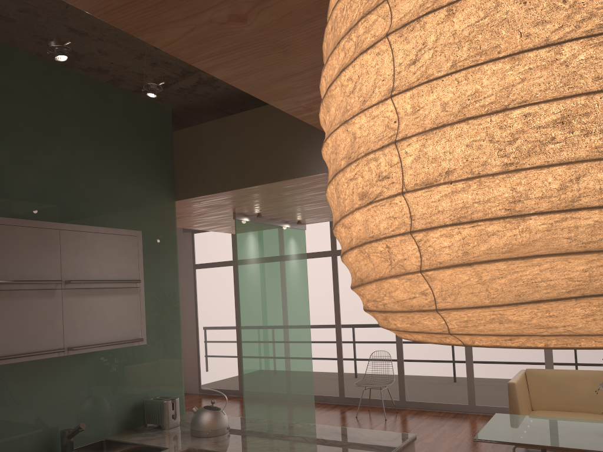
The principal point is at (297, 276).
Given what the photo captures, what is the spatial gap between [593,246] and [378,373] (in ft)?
26.2

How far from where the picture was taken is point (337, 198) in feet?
1.37

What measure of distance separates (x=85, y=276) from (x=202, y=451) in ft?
4.12

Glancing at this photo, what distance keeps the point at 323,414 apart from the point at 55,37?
643 centimetres

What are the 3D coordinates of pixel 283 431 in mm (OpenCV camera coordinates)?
(-95, 1032, 3453)

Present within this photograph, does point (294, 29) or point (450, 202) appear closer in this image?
point (450, 202)

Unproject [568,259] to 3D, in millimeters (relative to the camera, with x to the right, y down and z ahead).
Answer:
(146, -9, 279)

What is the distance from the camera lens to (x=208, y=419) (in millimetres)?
3422

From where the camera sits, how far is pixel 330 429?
3451 millimetres

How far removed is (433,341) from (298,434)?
124 inches

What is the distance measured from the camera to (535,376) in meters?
5.76

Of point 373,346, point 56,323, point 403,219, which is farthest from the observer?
point 373,346

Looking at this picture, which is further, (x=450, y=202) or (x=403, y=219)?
(x=403, y=219)

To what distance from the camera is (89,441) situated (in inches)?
135

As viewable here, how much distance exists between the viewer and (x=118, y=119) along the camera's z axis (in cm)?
381

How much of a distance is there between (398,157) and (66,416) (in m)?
3.48

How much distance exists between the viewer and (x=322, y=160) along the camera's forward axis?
11.6 ft

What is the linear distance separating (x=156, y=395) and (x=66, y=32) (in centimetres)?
252

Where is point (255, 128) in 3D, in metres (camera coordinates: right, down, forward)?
(-0.31, -1.09, 3.83)

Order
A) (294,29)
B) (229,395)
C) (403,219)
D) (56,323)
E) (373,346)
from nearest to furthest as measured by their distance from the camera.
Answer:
(403,219)
(294,29)
(56,323)
(373,346)
(229,395)

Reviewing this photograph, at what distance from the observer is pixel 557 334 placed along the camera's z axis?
1.00 ft

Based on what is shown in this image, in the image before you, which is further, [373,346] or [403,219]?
[373,346]

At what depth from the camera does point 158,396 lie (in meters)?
3.87
